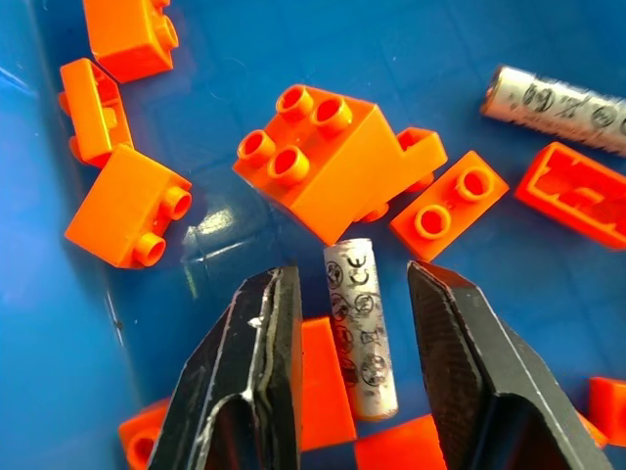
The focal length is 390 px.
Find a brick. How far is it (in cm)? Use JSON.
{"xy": [323, 166], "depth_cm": 8.8}
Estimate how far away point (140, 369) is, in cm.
11.1
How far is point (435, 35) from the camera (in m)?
0.122
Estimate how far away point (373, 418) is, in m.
0.098
